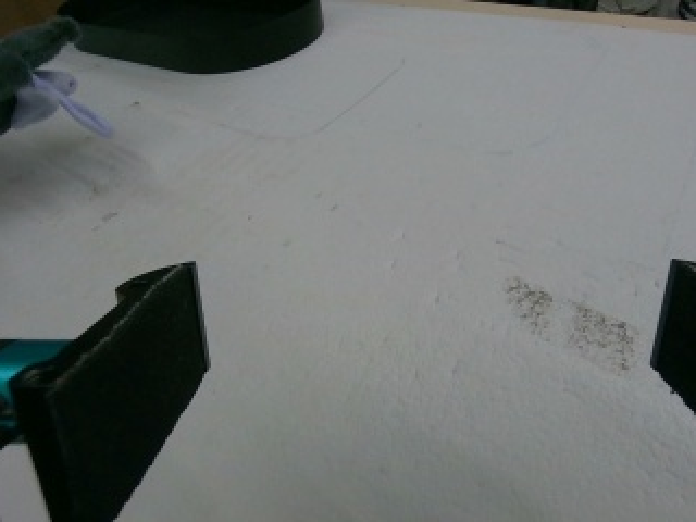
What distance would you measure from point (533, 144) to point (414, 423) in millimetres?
177

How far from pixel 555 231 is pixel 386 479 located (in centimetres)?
13.1

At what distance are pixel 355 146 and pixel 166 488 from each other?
7.87 inches

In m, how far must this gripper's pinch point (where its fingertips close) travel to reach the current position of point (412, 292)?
0.085

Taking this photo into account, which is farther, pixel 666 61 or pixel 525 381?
pixel 666 61

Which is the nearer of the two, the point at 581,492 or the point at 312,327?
the point at 581,492

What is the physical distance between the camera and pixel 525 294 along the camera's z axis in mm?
186

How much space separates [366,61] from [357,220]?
18.9cm

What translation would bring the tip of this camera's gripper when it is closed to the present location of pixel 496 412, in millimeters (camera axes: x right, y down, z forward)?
(34, 42, 42)

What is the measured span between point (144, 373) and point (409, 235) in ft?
0.528

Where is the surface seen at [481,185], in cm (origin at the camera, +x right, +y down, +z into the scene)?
(6.9, -3.8, 23.8)

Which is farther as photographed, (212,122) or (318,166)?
(212,122)

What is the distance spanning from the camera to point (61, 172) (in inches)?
12.29

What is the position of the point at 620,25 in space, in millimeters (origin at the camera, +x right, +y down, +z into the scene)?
(214, -185, 354)

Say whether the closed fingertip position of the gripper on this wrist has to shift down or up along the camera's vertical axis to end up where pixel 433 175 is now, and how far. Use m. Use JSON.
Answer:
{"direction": "up", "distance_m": 0.055}

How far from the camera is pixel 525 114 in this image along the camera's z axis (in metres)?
0.281

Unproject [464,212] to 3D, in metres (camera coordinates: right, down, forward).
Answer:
(0.057, -0.024, 0.227)

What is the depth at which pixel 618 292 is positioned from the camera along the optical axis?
7.06 inches

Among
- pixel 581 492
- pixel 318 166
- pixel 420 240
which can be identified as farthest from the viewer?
pixel 318 166

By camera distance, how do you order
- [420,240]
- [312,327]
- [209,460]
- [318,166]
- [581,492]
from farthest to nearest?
[318,166] → [420,240] → [312,327] → [209,460] → [581,492]

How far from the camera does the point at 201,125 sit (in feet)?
1.080

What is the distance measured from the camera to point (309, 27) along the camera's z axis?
15.77 inches

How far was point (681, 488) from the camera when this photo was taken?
0.423ft

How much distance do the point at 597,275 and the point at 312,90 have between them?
0.785ft

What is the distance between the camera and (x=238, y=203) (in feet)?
0.849

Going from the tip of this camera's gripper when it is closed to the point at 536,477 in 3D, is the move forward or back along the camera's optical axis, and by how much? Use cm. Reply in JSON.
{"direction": "forward", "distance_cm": 2.6}

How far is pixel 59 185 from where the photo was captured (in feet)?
0.986
